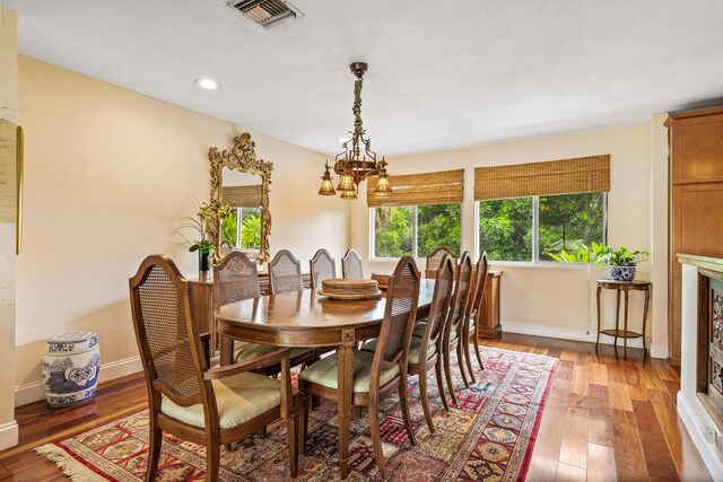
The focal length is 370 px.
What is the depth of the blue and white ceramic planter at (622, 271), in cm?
384.2
